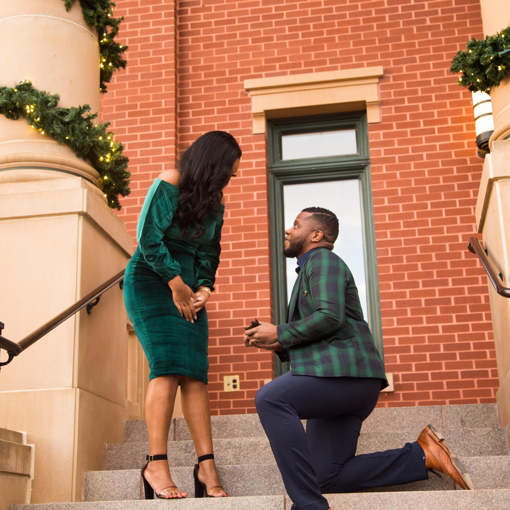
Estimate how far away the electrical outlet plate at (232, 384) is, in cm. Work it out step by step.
Edge pixels: (231, 375), (231, 391)
True size ≈ 15.2 cm
Size in the image = 391 - 375 = 16 px
Focal length ≈ 710 px
Depth = focal length * true size / size in the image = 710 * 15.2 / 16 = 674.5 cm
